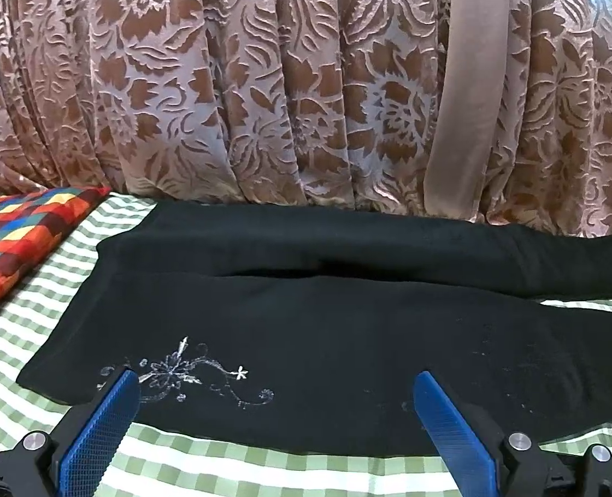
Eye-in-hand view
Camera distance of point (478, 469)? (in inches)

2.4

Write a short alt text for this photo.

A dark garment lies spread out on a checked cloth between two gripper fingers, with a patterned curtain behind it.

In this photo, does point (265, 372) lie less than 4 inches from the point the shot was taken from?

nope

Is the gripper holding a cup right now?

No, it isn't.

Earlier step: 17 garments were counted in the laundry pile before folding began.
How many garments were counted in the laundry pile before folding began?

17 garments

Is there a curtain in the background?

Yes, a brownish curtain hangs across the back.

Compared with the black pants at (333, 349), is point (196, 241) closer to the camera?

nope

